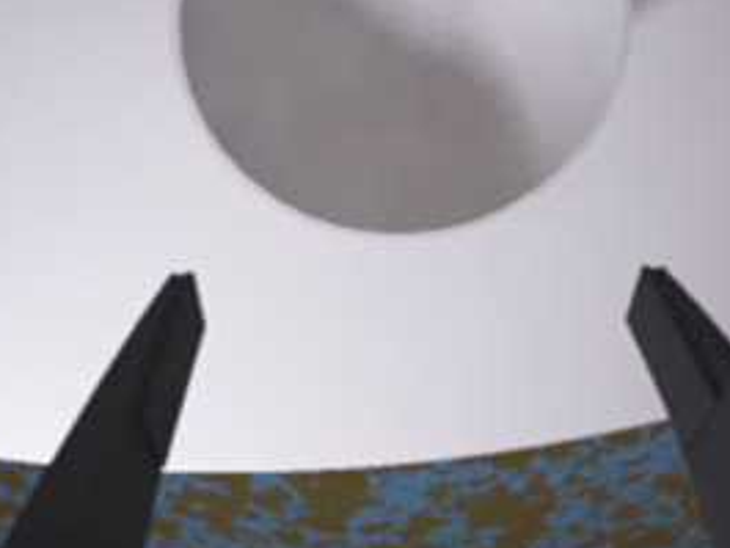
- Of the spot at [309, 312] and the bowl @ [400, 17], which has the smaller depth?
- the bowl @ [400, 17]
- How much deeper does the spot at [623, 419] sit in the image than the spot at [334, 17]?
- about 179 mm
- From where this photo was taken, how far away is the spot at [577, 408]?
- about 385 mm
